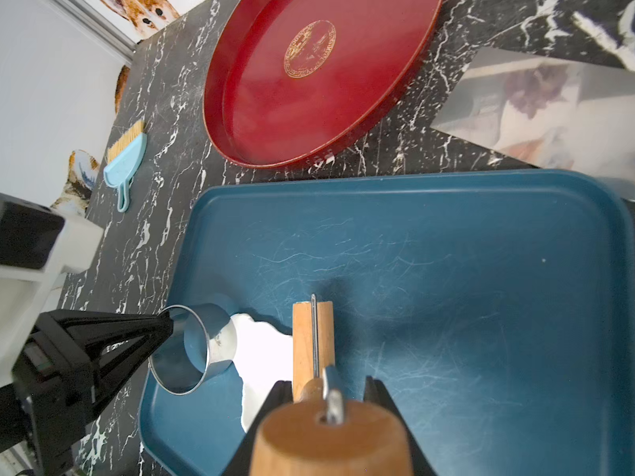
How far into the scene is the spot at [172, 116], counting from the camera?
43.7cm.
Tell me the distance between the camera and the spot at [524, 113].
17.9cm.
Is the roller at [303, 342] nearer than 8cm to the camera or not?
No.
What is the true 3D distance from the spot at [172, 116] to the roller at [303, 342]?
42.2cm.
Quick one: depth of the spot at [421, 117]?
21.9cm.
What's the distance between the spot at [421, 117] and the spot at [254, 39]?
27.5cm.
